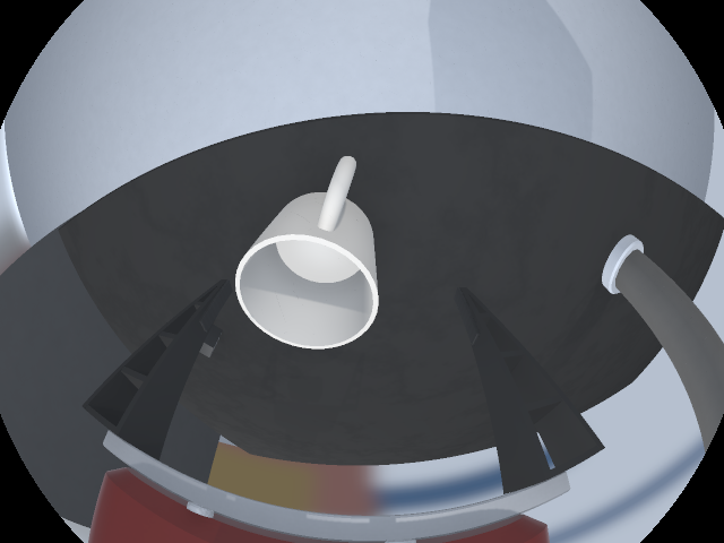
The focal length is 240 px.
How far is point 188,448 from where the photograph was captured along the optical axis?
0.571m

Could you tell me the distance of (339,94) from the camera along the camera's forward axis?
72.7cm

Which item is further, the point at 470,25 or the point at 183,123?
the point at 183,123

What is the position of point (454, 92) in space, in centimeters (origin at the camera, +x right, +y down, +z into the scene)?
(35.3, -68.7, 70.2)

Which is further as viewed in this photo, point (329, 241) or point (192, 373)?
point (192, 373)

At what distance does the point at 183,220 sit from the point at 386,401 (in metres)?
0.381

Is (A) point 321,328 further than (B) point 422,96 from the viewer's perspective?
No

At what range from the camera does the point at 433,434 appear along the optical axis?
0.487 m

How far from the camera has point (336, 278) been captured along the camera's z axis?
0.217 metres

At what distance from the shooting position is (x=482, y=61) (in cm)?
61.0

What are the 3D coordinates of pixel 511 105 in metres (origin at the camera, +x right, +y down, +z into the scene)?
(0.621, -0.687, 0.701)

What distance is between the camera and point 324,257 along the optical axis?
8.07 inches

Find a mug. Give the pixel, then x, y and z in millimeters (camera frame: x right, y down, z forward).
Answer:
(313, 275), at (-43, 4, 216)

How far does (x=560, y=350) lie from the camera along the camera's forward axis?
1.007 feet

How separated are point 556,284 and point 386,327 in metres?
0.215

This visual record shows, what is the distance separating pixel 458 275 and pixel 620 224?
247 millimetres

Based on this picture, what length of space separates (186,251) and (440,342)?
0.306 metres

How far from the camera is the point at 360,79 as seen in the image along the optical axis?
69.4 centimetres
